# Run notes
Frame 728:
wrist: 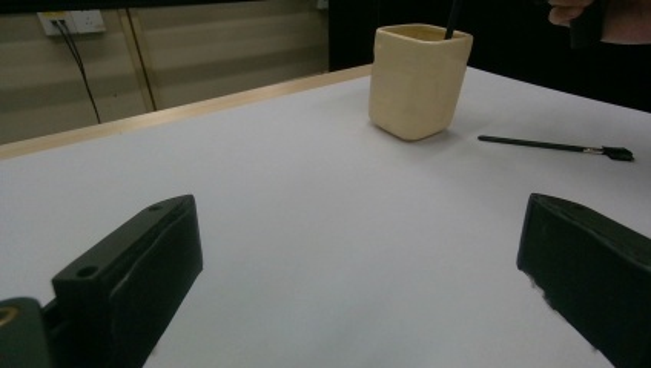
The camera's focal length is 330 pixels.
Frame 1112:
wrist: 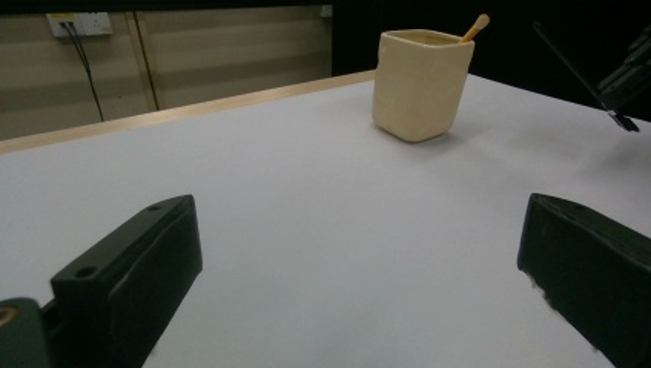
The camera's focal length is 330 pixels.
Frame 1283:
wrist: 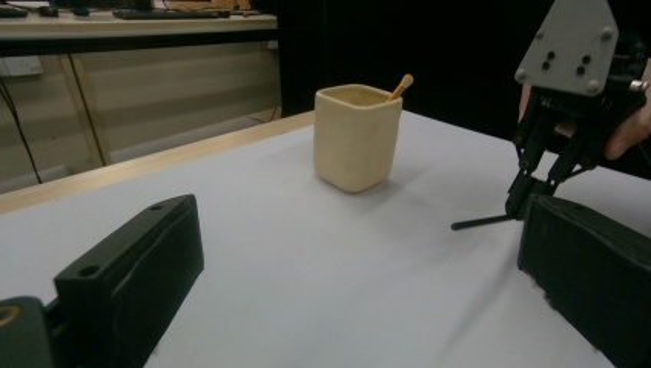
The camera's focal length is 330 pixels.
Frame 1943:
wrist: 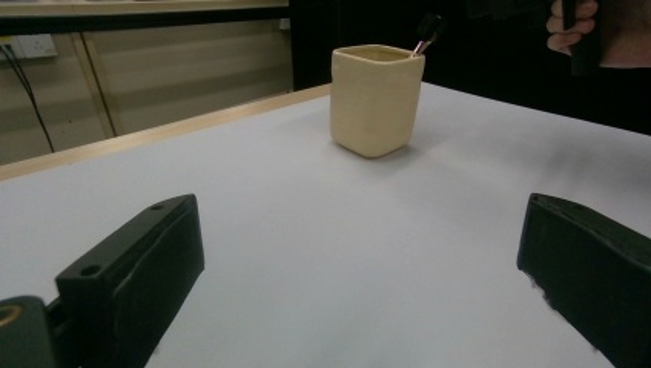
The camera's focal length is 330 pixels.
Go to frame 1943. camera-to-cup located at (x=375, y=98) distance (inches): 13.6
